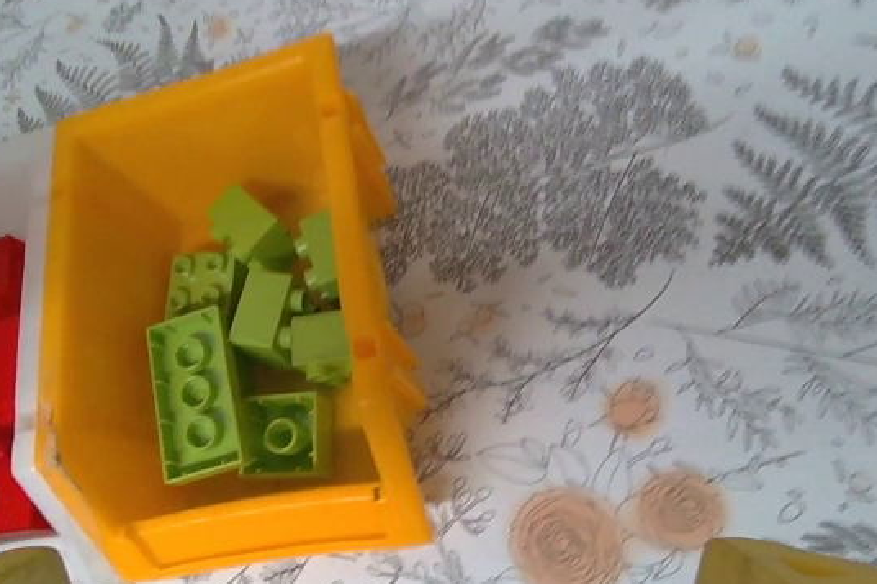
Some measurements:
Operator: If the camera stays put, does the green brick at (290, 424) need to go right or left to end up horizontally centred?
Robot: right
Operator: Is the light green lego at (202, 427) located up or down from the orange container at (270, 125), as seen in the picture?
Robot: down
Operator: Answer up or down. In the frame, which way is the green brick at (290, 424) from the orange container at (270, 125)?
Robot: down
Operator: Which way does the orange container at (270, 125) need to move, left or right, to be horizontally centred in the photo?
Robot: right
